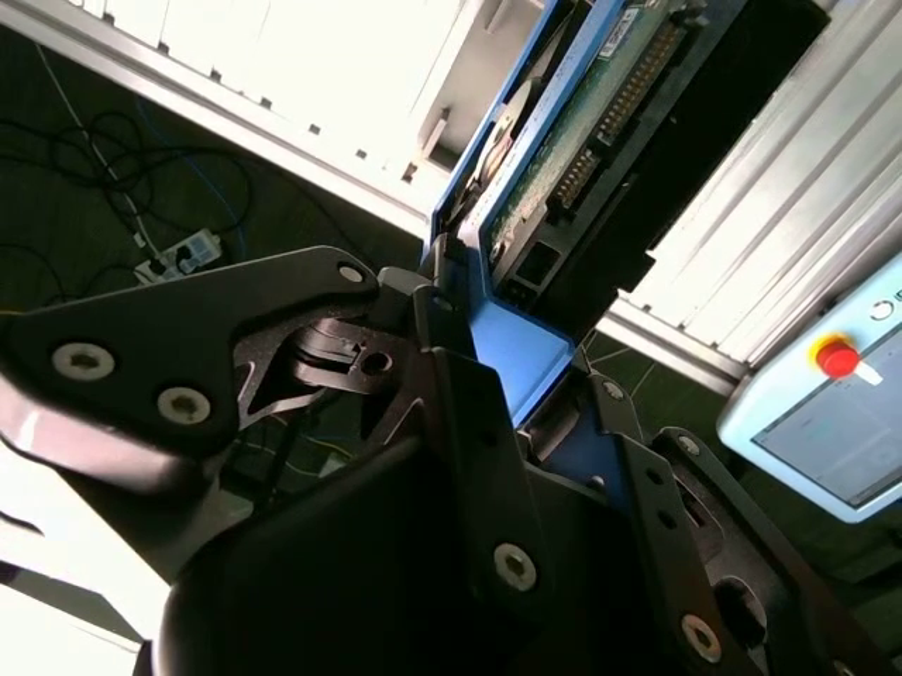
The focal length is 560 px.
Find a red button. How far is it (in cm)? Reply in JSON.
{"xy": [837, 358], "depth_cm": 45.7}
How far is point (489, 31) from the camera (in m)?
0.38
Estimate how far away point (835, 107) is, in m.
0.41
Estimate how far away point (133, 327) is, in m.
0.07
